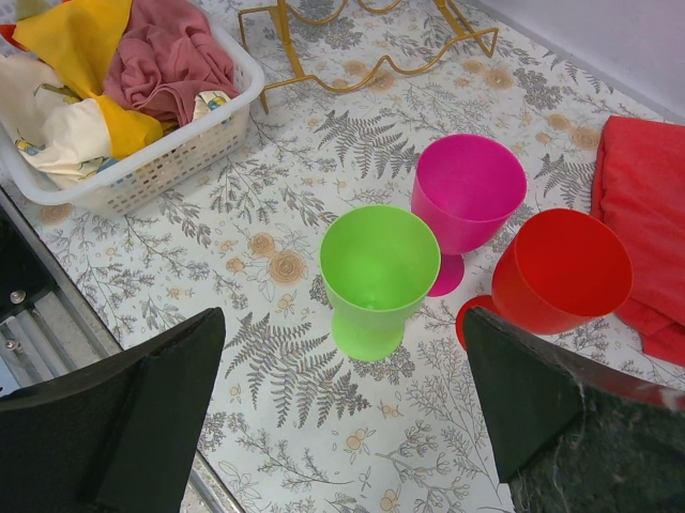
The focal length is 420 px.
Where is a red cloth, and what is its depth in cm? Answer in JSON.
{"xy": [638, 189], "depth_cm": 47.8}
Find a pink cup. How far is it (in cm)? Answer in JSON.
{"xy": [469, 186], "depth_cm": 37.8}
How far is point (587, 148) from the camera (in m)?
0.545
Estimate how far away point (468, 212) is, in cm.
39.6
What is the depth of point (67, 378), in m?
0.085
